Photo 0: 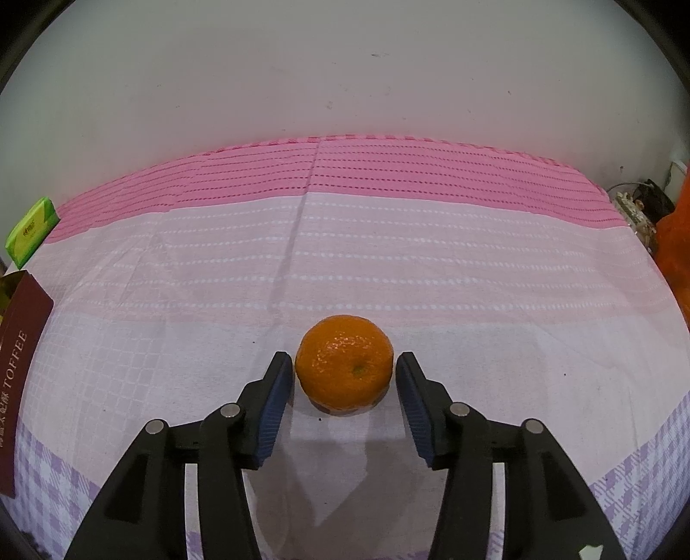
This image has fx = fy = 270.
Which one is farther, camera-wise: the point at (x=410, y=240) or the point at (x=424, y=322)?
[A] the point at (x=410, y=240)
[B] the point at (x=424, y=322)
[A] the point at (x=410, y=240)
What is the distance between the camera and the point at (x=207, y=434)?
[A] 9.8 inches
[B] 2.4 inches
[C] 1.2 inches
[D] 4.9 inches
[B] 2.4 inches
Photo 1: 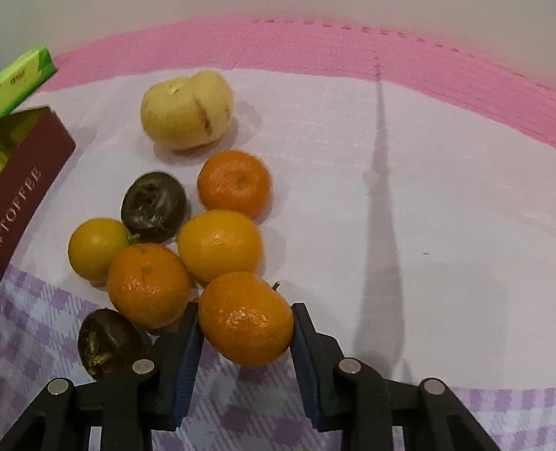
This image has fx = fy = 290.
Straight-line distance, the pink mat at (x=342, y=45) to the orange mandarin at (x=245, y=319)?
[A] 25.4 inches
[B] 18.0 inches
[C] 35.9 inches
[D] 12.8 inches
[D] 12.8 inches
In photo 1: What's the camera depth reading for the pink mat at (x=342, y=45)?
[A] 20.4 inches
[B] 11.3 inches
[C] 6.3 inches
[B] 11.3 inches
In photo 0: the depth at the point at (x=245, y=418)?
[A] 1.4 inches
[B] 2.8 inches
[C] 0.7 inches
[B] 2.8 inches
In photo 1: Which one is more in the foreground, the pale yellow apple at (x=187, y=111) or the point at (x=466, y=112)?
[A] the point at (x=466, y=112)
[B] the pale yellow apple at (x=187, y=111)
[B] the pale yellow apple at (x=187, y=111)
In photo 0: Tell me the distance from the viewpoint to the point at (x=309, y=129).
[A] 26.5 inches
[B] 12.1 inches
[B] 12.1 inches
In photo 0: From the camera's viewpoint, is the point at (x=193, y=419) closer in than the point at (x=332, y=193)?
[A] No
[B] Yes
[B] Yes
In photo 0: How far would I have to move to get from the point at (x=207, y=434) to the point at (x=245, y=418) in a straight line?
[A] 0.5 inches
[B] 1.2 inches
[A] 0.5 inches
